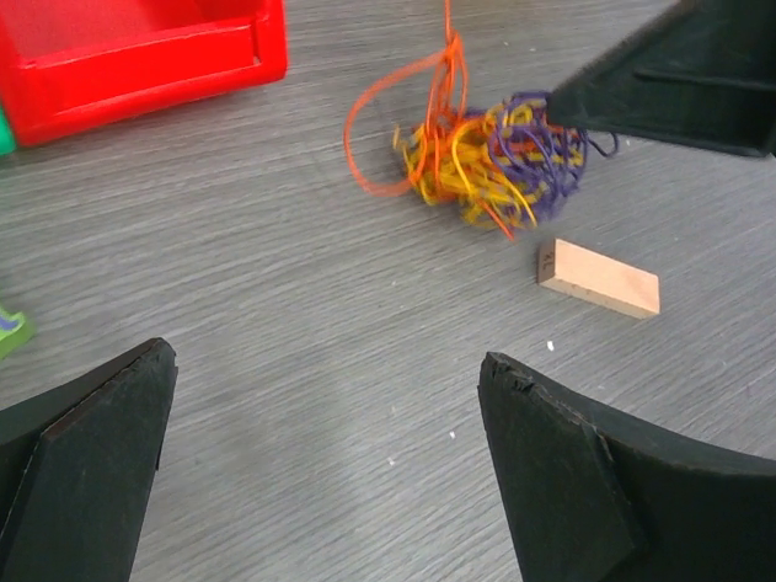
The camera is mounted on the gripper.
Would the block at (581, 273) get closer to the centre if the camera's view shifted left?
no
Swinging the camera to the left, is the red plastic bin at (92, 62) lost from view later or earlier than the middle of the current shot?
later
